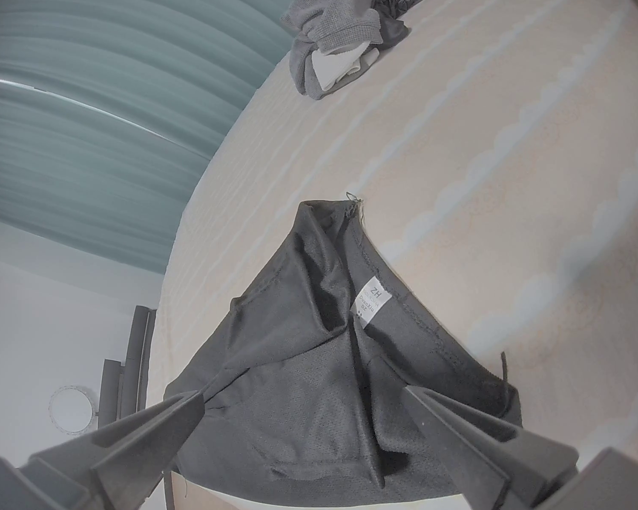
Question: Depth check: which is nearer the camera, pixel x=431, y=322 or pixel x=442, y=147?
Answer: Pixel x=431, y=322.

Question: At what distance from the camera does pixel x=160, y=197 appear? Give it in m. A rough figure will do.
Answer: About 1.56 metres.

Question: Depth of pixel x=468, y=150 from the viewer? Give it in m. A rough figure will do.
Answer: About 0.13 metres.

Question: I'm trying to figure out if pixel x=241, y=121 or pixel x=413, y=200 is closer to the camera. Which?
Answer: Pixel x=413, y=200.

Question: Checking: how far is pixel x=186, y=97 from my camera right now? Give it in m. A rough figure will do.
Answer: About 1.08 metres.

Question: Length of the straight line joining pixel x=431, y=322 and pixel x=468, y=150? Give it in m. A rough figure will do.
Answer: About 0.12 metres.

